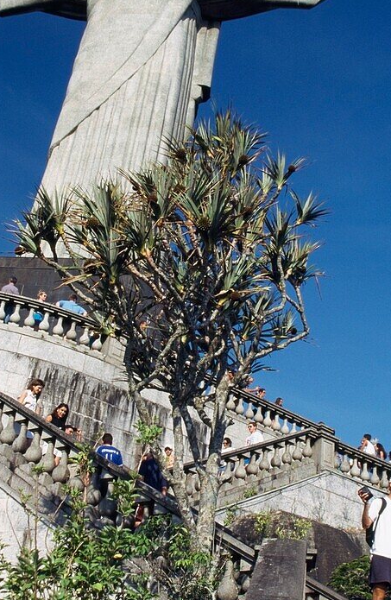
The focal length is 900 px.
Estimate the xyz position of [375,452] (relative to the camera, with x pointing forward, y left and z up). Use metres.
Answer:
(20.53, -4.10, -3.48)

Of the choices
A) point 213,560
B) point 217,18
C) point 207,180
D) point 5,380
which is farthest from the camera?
point 217,18

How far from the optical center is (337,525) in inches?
678

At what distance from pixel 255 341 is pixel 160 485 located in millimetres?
3020

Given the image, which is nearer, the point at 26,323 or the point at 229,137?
the point at 229,137

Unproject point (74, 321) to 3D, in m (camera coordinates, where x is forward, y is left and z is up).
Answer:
(17.89, 2.40, -0.43)

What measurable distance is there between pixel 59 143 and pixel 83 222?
13.9m

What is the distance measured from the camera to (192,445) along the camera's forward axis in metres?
9.62

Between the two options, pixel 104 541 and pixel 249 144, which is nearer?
pixel 104 541

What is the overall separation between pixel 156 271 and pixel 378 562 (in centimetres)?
390

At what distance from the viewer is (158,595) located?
27.0 ft

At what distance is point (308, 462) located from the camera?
17.5 metres

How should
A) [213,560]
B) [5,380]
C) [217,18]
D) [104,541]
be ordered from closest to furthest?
[104,541] → [213,560] → [5,380] → [217,18]

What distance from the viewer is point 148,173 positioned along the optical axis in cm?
1050

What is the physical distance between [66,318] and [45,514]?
7.83 meters

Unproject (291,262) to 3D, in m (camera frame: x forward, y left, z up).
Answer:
(10.64, -1.13, 0.45)

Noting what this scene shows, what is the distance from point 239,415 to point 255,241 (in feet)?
28.9

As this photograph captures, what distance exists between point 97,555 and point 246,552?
2.86 meters

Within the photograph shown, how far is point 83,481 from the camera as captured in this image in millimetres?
8068

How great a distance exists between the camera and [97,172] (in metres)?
22.7

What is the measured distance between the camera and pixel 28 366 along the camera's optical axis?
669 inches

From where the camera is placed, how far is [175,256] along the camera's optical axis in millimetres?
10721

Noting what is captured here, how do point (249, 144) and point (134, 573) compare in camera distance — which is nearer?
point (134, 573)
